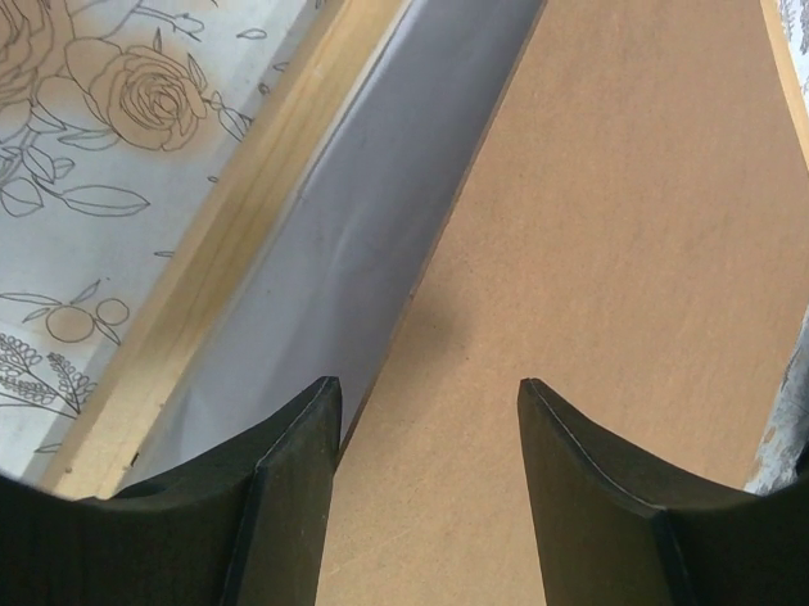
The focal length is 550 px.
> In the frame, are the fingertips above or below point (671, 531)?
above
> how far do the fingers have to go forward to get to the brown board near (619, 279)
roughly 103 mm
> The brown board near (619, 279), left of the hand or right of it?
right
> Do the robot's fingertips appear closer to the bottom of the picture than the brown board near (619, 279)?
yes
